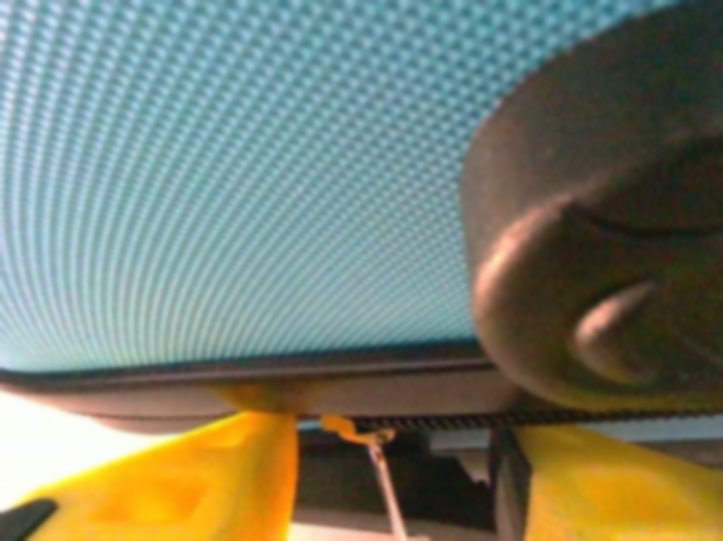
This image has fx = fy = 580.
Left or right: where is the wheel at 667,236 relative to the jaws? Right!
